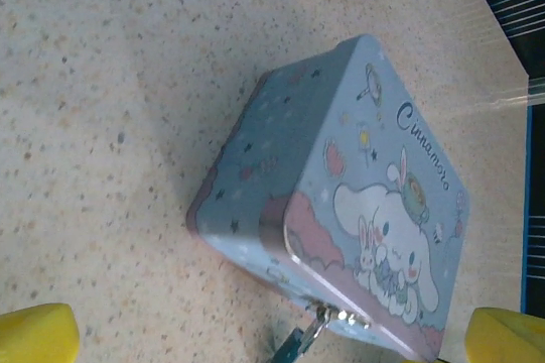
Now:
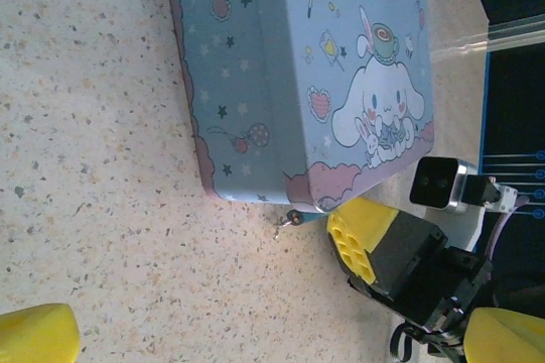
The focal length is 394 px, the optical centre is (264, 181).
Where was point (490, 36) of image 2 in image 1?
[530, 90]
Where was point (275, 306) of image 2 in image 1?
out of view
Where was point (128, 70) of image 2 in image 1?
[136, 224]
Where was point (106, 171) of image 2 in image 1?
[111, 329]
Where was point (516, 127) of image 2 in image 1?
out of view
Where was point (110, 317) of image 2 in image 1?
out of view
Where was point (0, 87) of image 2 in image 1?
[9, 270]
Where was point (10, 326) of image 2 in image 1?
on the gripper
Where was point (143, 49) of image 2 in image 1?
[151, 200]
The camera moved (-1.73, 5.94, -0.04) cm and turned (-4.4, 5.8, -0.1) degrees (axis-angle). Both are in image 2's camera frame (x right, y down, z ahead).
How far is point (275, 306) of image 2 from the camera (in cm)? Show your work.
Same point in image 1: out of view, so can't triangulate
Depth by eye ~ 27.4 cm
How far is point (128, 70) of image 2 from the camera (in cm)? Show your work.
Same point in image 1: (136, 224)
Lens distortion: small
With the camera's turn undone = (136, 224) rotated by (4.4, -5.8, 0.1) degrees = (91, 194)
Parallax in y = 194 - 70 = 124 px
Pixels from centre = 194 - 181 = 13 px
Depth = (focal length * move down - pixels from centre * move ahead) / parallax = (394 * 5.94 - 13 * (-0.04)) / 124 = (2340.36 - (-0.52)) / 124 = 2340.88 / 124 = 18.9 cm
